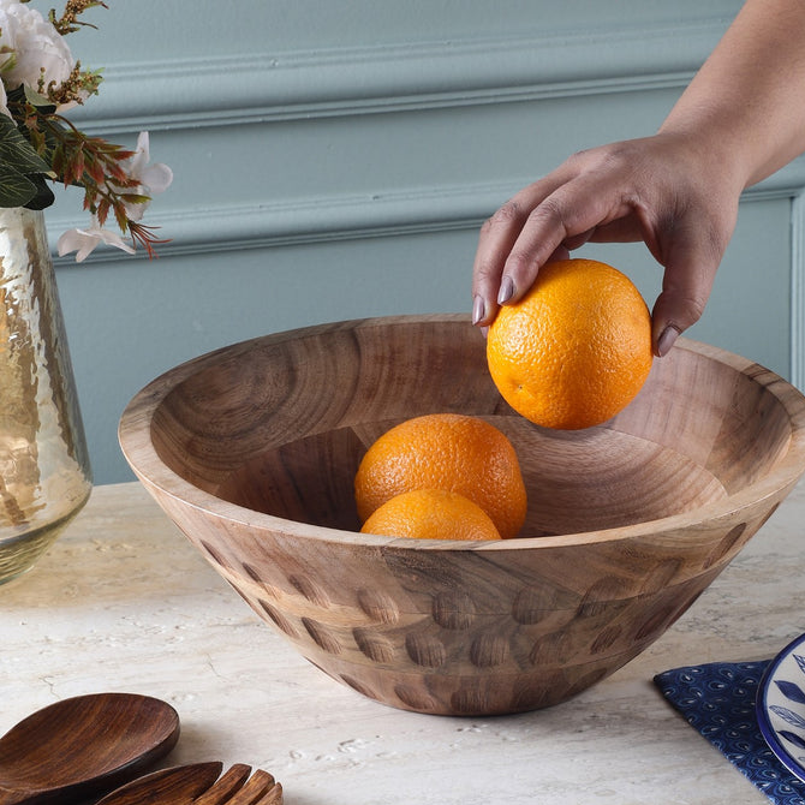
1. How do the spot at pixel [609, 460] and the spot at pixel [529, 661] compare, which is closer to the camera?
The spot at pixel [529, 661]
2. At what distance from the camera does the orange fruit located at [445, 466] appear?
794 mm
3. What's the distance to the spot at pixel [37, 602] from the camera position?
857 mm
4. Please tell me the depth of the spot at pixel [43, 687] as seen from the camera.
779 mm
